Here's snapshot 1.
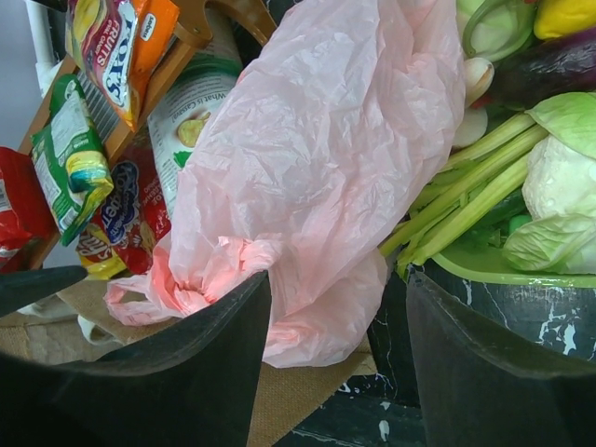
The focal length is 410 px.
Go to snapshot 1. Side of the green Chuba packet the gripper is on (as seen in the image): right
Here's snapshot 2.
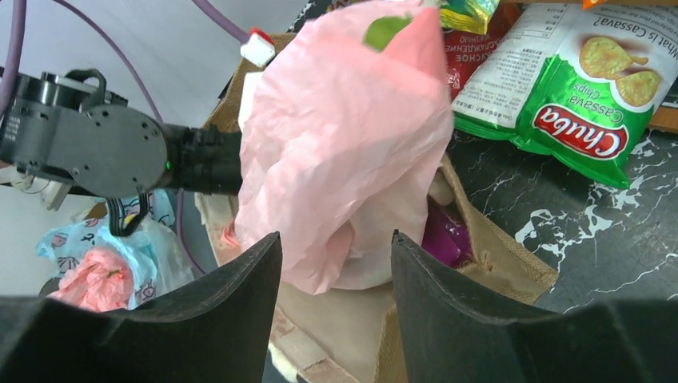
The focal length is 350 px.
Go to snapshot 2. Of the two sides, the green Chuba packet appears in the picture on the right.
